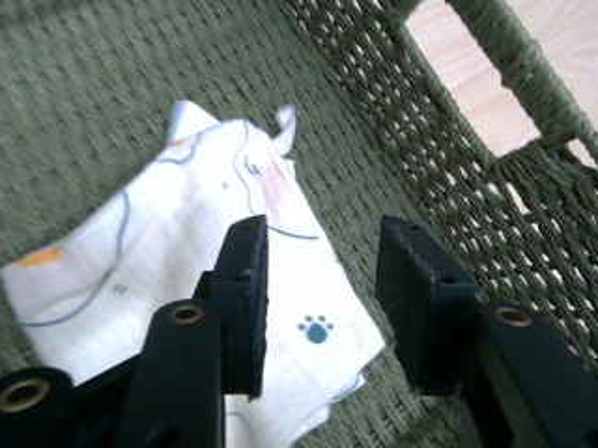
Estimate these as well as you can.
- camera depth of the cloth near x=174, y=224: 0.201 metres
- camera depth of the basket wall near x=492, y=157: 0.200 metres
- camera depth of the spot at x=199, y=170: 0.209 metres
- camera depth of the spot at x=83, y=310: 0.180 metres
